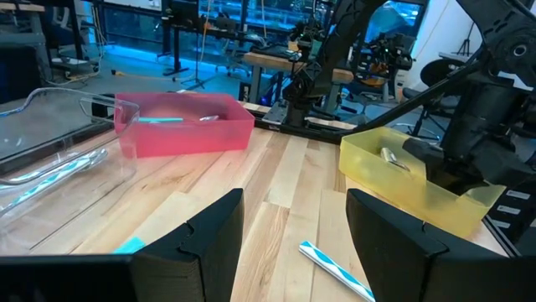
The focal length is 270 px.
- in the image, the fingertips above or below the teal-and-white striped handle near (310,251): above
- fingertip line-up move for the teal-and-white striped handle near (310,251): 1.5in to the right; 6.6in down
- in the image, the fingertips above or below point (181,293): above
